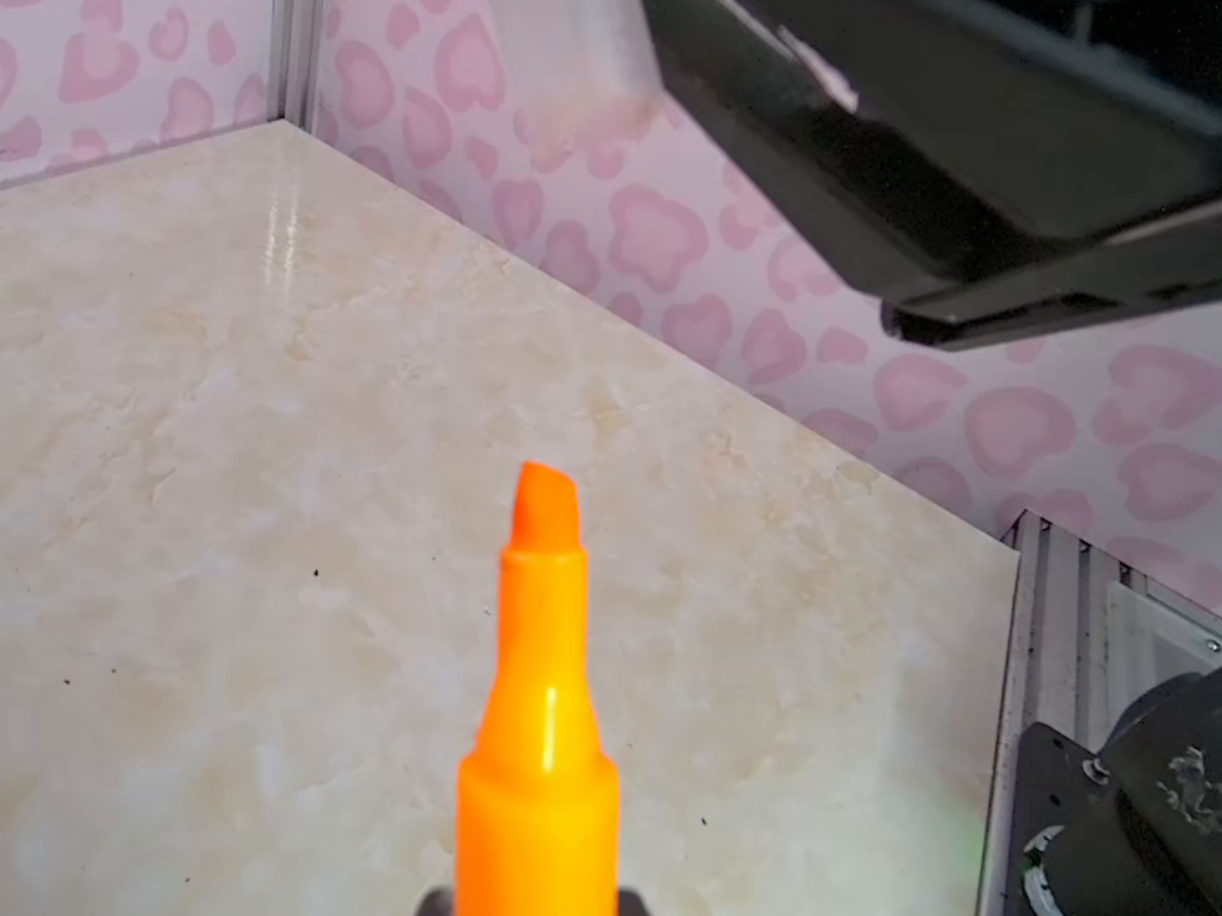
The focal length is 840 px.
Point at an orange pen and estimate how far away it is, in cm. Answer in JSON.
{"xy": [536, 775], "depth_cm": 7.1}
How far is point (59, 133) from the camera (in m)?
0.640
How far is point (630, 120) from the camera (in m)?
0.093
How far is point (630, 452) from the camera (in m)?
0.557
